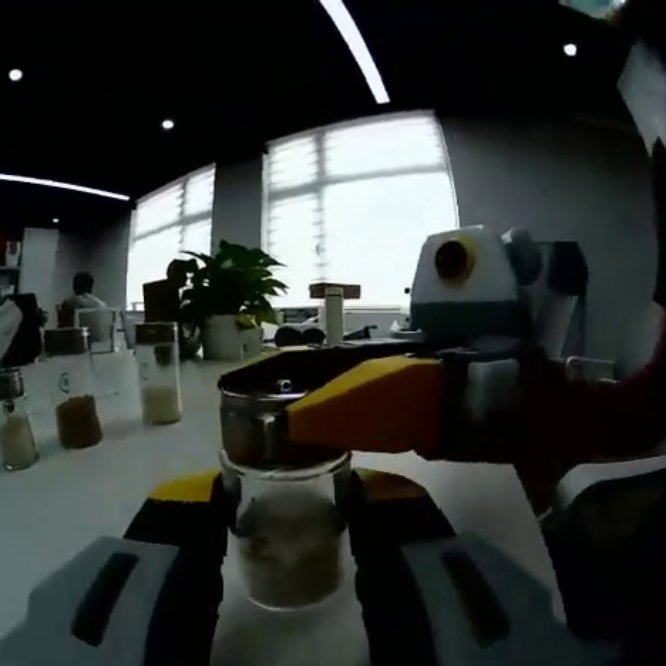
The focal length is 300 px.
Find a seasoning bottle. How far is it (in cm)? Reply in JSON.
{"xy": [155, 337], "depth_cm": 32.2}
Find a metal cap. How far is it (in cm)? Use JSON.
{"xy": [63, 340], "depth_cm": 23.1}
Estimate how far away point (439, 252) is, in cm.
15.2
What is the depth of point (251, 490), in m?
0.086
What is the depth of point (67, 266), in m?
3.940
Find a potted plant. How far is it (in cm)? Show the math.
Location: (228, 285)
Edge pixels: (182, 315), (282, 283)
Span in the image = √((282 − 182)² + (315 − 283)²) = 105 px
True span ≈ 32.4 cm
Distance from the camera = focal length × true span / span in the image = 300 × 32.4 / 105 = 92.6 cm
